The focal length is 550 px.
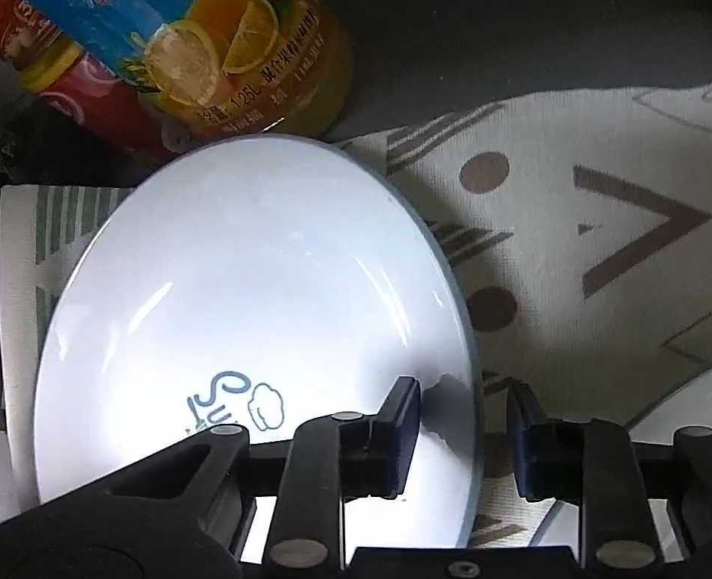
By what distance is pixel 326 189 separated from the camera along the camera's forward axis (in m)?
0.177

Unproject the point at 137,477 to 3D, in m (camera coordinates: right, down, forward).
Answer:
(-0.035, 0.029, 0.079)

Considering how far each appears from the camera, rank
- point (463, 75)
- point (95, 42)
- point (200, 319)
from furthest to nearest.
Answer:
point (200, 319), point (463, 75), point (95, 42)

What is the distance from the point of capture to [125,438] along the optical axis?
22.2 cm

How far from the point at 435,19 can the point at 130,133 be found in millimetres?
150

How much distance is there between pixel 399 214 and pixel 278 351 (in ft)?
0.243

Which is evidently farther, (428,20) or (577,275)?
(428,20)

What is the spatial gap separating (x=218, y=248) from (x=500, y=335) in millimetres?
113

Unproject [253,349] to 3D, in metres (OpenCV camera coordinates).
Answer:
(-0.039, 0.022, 0.205)

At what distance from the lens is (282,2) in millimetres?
180

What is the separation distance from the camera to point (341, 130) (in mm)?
216

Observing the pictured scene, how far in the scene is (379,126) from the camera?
0.681ft

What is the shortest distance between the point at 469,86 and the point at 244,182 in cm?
8.9

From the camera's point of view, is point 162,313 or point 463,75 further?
point 162,313

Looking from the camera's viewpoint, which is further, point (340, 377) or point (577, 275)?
point (340, 377)

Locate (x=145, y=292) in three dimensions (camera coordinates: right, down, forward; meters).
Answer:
(-0.089, 0.002, 0.222)

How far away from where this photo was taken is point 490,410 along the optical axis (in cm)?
16.1

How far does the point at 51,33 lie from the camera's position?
19.2 cm

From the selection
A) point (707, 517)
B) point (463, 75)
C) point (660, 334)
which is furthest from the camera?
point (463, 75)

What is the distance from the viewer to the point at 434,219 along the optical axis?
186 millimetres

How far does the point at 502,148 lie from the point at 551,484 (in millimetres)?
119

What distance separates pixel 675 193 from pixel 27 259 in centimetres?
25.5

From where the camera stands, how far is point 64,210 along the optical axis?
23.1 cm
